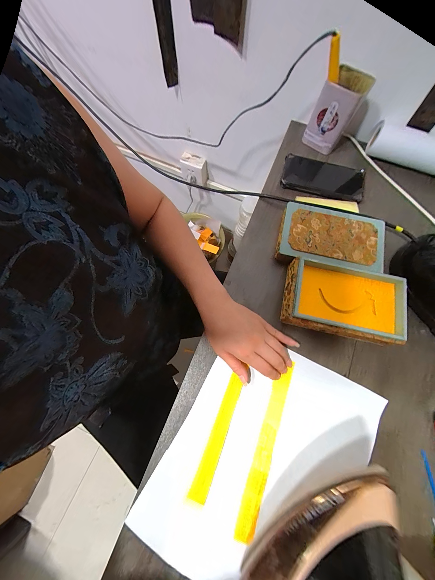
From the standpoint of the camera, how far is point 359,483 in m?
0.20

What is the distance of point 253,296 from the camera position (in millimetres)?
384

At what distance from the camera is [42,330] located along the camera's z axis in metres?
0.17

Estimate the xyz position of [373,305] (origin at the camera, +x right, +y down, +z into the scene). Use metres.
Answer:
(0.253, 0.025, 0.345)

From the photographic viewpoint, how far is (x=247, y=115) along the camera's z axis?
1.790ft

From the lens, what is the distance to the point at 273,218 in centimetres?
42.4

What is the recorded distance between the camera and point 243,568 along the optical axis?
0.23m

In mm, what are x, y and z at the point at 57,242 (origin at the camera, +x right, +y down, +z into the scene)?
(-136, -41, 181)

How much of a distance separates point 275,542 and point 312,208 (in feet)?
1.52

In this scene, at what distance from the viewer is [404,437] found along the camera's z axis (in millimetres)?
330

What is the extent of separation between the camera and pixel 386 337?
319mm

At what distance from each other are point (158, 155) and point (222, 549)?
102.3 cm

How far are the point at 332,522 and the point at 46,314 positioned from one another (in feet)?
1.02

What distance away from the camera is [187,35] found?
1.480 feet

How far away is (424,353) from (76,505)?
1327mm

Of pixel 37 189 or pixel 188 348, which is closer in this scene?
pixel 37 189

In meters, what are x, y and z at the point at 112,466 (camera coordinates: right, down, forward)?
(-0.462, 0.779, 0.933)

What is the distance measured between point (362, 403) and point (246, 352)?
211mm

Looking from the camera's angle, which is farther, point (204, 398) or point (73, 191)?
point (204, 398)

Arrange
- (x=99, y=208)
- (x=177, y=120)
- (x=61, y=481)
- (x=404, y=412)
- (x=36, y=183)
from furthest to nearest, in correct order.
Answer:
(x=61, y=481), (x=177, y=120), (x=404, y=412), (x=99, y=208), (x=36, y=183)

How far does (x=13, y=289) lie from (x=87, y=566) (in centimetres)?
128.5

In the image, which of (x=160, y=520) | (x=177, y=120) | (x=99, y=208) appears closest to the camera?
(x=99, y=208)

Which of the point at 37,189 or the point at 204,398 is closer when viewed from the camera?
the point at 37,189
